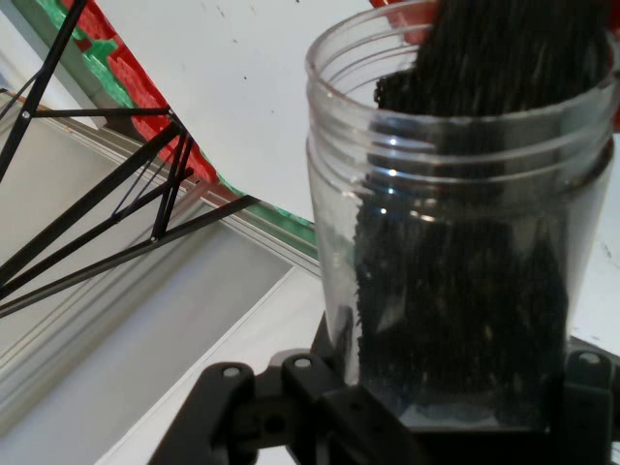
point (104, 139) depth value:
1.559 metres
point (283, 169) depth:
0.597 metres
camera-to-point (155, 255) distance:
1.105 metres
